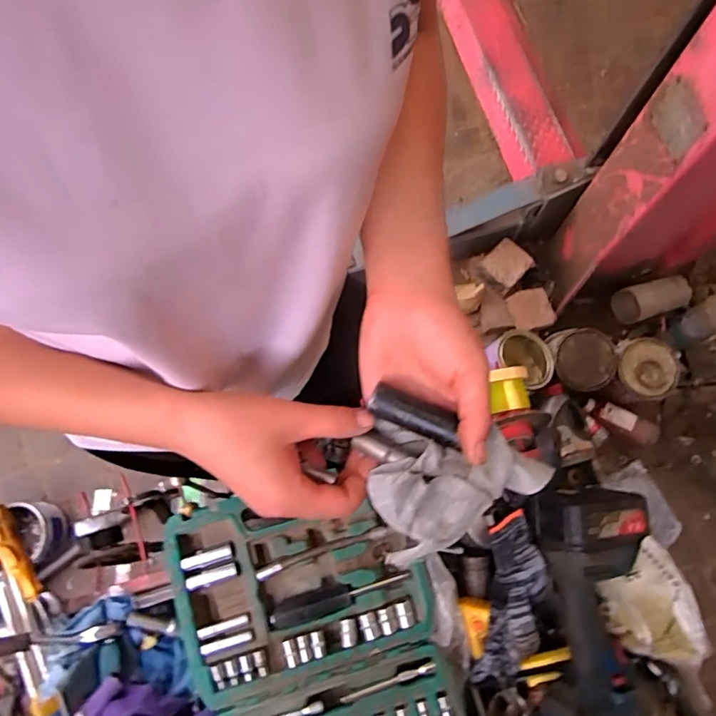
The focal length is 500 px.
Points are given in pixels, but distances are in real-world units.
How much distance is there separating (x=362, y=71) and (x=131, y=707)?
585mm

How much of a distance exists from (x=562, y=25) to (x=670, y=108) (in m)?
1.281

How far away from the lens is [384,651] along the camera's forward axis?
0.510 meters

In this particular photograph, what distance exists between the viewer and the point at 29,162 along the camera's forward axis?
0.544 feet

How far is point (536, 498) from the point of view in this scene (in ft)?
1.793

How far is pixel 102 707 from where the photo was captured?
1.601 ft

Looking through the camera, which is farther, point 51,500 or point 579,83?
point 579,83

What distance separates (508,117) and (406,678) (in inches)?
65.18

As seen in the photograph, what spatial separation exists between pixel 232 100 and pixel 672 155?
1.049m

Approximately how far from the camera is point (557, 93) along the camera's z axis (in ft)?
5.772

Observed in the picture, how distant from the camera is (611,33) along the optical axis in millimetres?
1875

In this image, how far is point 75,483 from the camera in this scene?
126.9 centimetres

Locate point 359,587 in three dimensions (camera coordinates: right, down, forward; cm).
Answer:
(0.1, 24.1, 52.9)

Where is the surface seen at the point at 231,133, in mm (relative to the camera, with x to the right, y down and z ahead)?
(-49, -88, 197)

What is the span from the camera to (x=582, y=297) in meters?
1.431

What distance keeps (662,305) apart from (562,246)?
1.142 ft

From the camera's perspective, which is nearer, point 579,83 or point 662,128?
point 662,128

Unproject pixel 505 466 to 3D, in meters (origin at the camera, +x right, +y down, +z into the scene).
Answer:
(0.095, 0.070, 0.324)

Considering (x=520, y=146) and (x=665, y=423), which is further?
(x=520, y=146)

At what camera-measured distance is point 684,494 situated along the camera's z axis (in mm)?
1279

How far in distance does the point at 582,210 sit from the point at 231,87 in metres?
1.285

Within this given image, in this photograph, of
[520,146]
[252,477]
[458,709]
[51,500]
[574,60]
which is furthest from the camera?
[574,60]

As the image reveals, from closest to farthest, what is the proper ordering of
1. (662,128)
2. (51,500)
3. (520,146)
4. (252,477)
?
(252,477) < (662,128) < (51,500) < (520,146)
